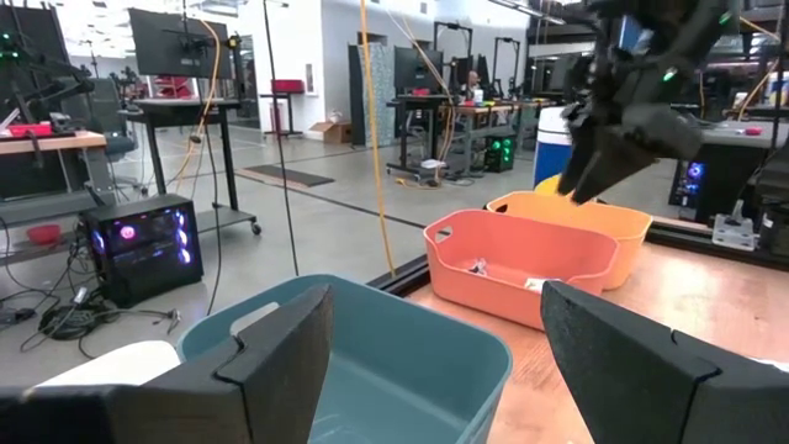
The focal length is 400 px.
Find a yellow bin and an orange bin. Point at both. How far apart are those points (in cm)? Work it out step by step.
Yellow bin: pixel (614, 221), depth ≈ 56.9 cm
Orange bin: pixel (530, 248), depth ≈ 53.0 cm
Difference across the image ≈ 13.9 cm
Depth difference = 56.9 − 53.0 = 3.9 cm
Distance = √(difference across the image² + depth difference²) = √(13.9² + 3.9²) = 14.4 cm
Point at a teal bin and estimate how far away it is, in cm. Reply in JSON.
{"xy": [417, 374], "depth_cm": 31.6}
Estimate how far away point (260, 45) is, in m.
4.272
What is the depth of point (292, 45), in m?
4.733
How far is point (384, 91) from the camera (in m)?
4.177
